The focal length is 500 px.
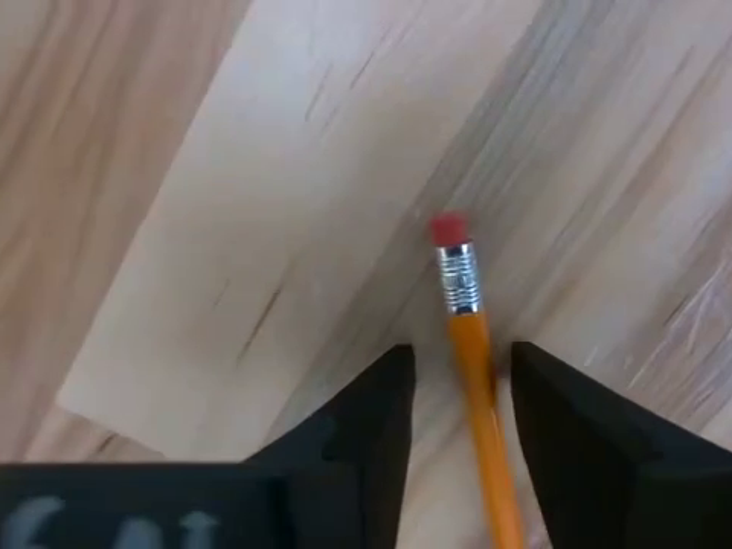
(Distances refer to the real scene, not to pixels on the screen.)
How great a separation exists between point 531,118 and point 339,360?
0.061 meters

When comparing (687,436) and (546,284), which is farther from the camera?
(546,284)

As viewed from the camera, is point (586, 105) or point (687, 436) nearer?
point (687, 436)

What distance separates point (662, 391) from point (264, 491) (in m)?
0.099

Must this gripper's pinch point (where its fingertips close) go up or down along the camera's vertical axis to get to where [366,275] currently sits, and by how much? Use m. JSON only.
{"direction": "up", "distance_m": 0.020}

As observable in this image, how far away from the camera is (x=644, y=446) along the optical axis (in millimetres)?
58

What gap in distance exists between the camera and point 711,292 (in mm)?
95

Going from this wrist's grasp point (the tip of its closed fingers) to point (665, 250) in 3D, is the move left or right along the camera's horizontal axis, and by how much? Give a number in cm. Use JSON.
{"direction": "right", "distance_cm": 3.9}

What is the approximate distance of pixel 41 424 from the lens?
11.2 cm

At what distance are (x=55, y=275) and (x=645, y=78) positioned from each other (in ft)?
0.385

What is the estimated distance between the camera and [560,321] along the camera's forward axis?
9.9 centimetres

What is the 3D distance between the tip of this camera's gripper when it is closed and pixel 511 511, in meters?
0.037

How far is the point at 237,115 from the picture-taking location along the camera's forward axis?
0.297ft

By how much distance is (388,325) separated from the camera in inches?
3.98

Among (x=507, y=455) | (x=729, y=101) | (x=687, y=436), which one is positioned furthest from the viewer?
(x=507, y=455)

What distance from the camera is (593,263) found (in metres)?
0.095

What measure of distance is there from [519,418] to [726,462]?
0.045 m

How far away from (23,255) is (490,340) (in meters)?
0.093

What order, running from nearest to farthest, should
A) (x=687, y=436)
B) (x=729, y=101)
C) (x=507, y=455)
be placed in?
(x=687, y=436)
(x=729, y=101)
(x=507, y=455)

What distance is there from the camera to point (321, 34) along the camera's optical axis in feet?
0.282

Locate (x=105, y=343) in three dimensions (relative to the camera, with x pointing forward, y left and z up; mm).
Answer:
(106, 53, -14)

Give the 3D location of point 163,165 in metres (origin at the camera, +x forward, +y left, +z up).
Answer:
(0.094, 0.037, 0.020)

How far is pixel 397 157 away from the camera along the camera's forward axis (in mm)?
91

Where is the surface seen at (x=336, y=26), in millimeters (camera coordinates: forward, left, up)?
(85, 5, 42)

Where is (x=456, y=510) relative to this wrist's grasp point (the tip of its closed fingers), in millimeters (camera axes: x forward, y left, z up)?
(6, -1, -35)

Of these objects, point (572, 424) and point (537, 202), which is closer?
point (572, 424)

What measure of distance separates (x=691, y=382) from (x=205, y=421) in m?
0.107
